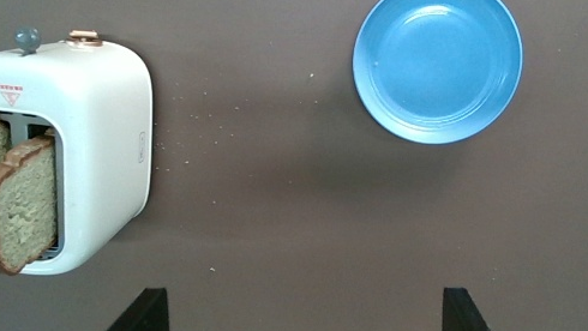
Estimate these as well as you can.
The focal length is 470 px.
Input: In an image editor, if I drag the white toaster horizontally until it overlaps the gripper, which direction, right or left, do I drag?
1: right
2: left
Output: 1
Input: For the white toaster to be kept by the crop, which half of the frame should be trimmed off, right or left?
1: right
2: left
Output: 1
